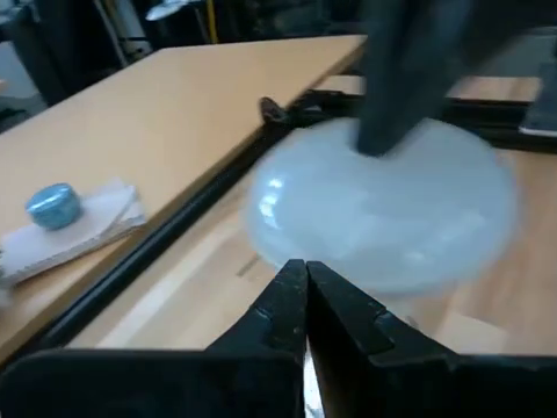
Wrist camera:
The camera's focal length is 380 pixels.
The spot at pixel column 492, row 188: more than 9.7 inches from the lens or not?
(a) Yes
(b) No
b
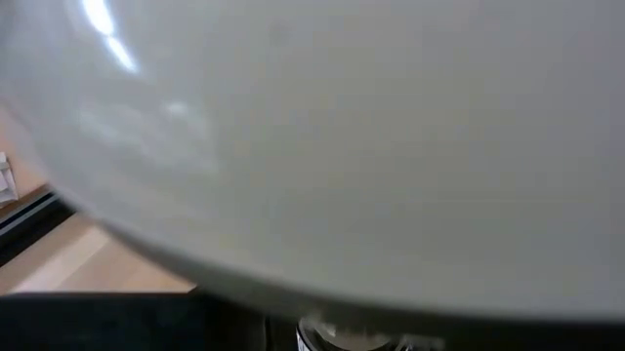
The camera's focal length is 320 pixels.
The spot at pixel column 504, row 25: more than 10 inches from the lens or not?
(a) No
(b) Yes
a
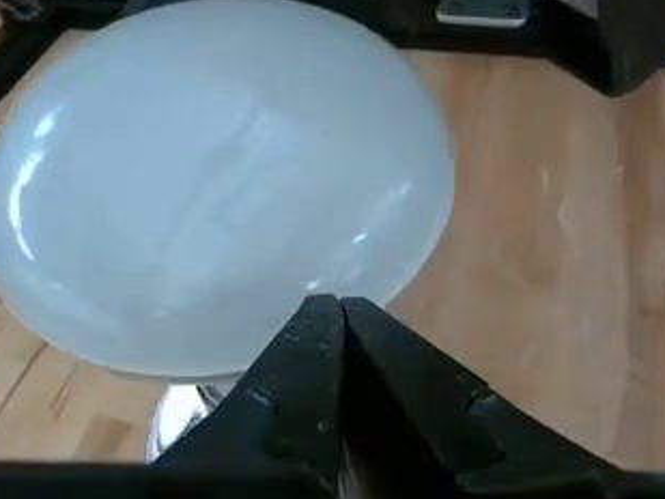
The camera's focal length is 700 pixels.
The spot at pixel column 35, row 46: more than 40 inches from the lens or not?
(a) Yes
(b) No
b
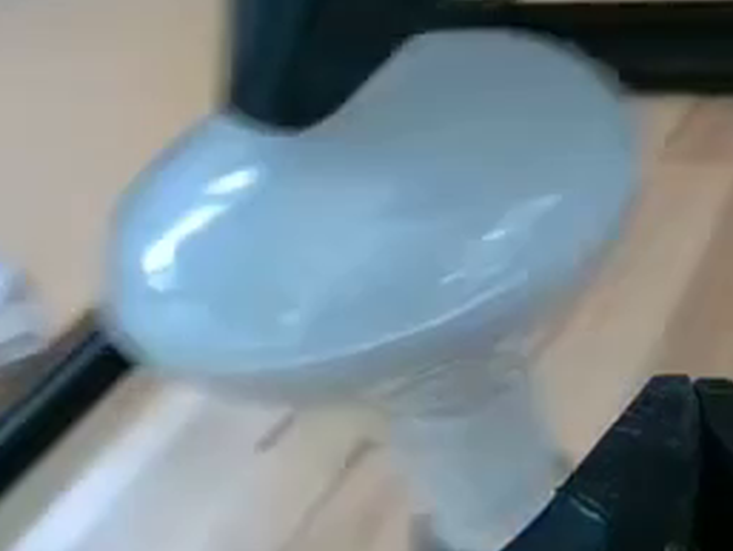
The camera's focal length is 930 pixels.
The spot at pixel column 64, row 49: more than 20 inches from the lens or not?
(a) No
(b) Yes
b
